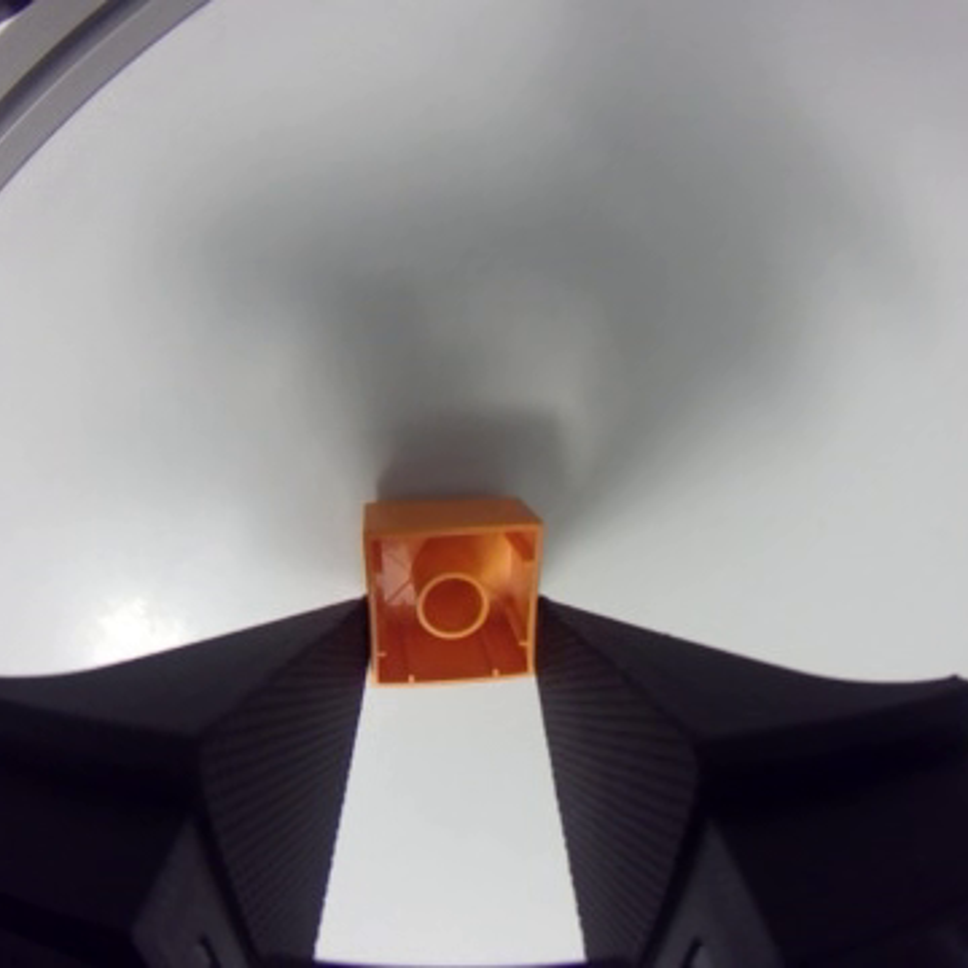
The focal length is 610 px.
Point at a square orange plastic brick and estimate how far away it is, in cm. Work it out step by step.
Pixel: (450, 549)
Endpoints: (371, 593), (537, 588)
Apparent size = √((537 − 371)² + (593 − 588)²) = 166 px
Physical size ≈ 3.1 cm
Depth = focal length × physical size ÷ apparent size = 610 × 3.1 ÷ 166 = 11.4 cm
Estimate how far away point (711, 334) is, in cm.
12.8
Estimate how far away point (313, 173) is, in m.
0.110
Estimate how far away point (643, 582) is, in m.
0.138
